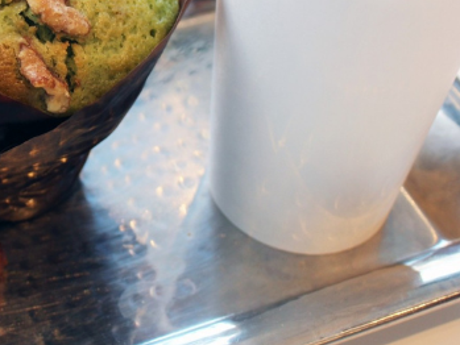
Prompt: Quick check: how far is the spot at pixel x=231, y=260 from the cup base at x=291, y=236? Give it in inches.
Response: ~0.7 in

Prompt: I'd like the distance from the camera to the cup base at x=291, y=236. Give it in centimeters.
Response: The cup base at x=291, y=236 sits about 36.2 cm away.

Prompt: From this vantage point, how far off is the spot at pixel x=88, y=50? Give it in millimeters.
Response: It's roughly 326 mm from the lens.

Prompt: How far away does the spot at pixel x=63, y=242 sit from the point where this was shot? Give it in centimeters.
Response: 36.6 cm or so.

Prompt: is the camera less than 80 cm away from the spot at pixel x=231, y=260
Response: Yes.

